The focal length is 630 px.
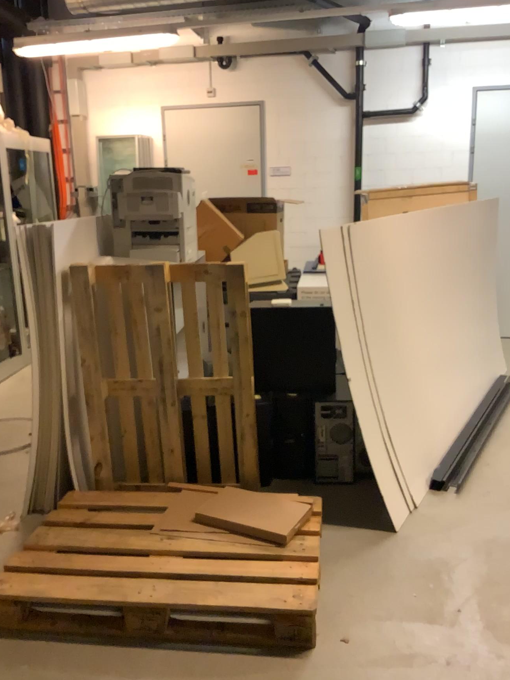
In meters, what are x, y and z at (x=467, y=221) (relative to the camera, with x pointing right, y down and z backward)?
(1.49, -0.83, -4.38)

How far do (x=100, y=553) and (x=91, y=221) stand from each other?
1.73 m

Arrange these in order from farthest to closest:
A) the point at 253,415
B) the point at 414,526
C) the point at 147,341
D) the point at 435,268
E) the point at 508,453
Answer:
1. the point at 435,268
2. the point at 508,453
3. the point at 253,415
4. the point at 147,341
5. the point at 414,526

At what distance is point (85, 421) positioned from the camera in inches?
120

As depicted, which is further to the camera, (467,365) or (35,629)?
(467,365)

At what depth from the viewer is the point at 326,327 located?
10.7 feet

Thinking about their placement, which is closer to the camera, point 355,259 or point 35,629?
point 35,629

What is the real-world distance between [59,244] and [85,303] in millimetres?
301

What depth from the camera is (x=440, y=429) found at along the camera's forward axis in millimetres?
3701

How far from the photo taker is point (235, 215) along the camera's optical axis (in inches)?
187

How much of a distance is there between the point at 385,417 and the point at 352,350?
412mm

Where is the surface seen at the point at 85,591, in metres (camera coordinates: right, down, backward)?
(-0.61, 0.90, -2.27)

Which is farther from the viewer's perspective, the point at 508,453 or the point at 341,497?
the point at 508,453

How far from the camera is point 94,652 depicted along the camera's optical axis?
2151 mm

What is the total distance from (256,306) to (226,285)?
0.51 metres

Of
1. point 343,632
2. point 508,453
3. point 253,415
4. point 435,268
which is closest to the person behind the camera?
point 343,632

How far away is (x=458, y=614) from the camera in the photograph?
7.48ft

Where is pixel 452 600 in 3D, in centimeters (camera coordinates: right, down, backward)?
(74, 97, -236)

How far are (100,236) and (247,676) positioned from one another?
90.7 inches

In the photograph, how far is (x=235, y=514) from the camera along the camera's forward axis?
267cm

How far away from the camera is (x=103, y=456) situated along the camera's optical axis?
3.16m

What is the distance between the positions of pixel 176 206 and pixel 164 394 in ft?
3.49

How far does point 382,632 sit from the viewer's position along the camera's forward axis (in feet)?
7.24
